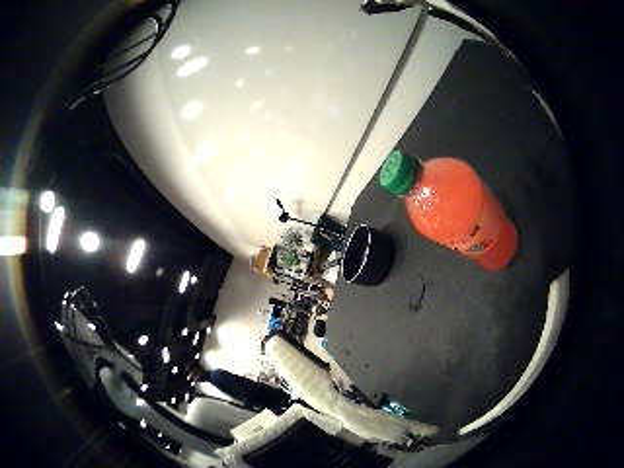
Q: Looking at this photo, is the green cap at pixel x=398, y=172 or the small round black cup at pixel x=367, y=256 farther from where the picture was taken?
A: The small round black cup.
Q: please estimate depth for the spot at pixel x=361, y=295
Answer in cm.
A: About 51.1 centimeters.
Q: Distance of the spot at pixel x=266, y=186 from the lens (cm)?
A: About 123.6 centimeters.
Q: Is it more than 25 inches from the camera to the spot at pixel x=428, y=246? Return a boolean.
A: False
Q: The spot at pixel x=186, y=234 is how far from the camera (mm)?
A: About 3760 millimeters.
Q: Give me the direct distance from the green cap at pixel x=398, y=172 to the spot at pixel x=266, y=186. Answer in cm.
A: About 127.9 centimeters.
